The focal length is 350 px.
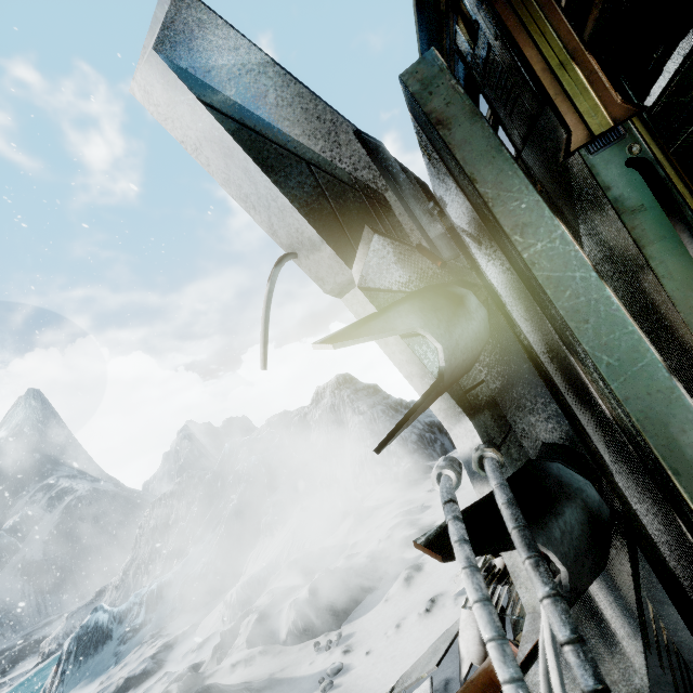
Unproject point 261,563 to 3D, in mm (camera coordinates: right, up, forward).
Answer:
(-2507, -6403, 10219)

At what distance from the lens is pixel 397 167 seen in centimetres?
154

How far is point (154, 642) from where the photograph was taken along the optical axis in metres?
9.24

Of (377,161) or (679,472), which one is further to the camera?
(377,161)

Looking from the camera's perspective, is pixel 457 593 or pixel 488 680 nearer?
pixel 488 680

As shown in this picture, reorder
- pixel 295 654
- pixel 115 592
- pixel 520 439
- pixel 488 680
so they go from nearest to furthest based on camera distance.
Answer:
pixel 520 439 → pixel 488 680 → pixel 295 654 → pixel 115 592

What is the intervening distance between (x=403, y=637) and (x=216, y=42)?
447 centimetres

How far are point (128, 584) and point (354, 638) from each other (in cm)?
2011

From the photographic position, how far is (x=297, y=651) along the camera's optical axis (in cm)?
415

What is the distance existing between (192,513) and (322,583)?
44.1 ft

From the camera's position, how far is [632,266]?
0.97 metres

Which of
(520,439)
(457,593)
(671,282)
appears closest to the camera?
(671,282)

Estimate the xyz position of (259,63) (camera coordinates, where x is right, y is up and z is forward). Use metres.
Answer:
(-0.26, 0.84, 1.03)

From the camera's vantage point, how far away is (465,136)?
119 centimetres

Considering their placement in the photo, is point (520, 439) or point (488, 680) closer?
point (520, 439)

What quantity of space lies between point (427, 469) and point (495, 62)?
31.7 feet

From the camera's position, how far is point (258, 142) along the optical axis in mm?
1064

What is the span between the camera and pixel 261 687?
3664mm

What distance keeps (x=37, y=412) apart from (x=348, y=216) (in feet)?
254

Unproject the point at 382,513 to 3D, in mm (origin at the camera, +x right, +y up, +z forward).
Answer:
(831, -3830, 7934)

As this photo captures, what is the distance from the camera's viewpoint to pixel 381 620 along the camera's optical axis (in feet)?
12.9

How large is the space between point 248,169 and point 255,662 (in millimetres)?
5504

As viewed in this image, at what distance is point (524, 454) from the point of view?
60.1 inches
